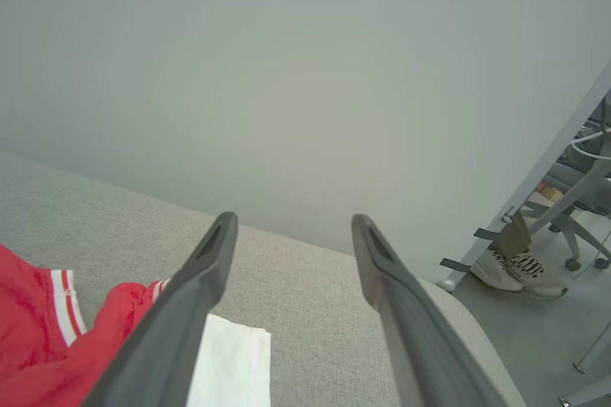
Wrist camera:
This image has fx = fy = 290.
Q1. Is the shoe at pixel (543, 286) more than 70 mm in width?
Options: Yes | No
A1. Yes

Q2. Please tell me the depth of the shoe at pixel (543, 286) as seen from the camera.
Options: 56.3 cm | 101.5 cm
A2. 101.5 cm

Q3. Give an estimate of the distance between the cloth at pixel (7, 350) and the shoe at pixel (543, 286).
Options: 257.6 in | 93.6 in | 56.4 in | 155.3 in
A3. 56.4 in

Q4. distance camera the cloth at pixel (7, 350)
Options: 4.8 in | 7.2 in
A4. 7.2 in

